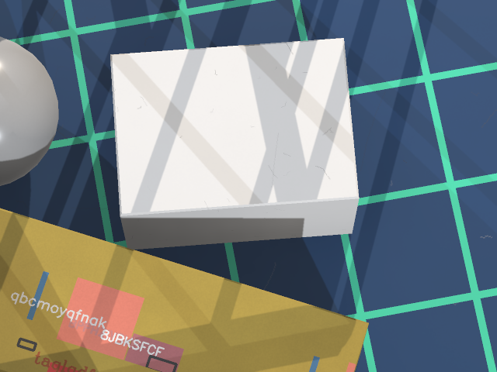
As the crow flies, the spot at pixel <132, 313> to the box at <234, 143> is 8.5 cm.
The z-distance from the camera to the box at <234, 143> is 85.9 cm.
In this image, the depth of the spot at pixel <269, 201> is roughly 85.3 cm.
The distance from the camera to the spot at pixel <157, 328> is 82.9 cm.
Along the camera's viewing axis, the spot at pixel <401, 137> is 92.3 cm out.
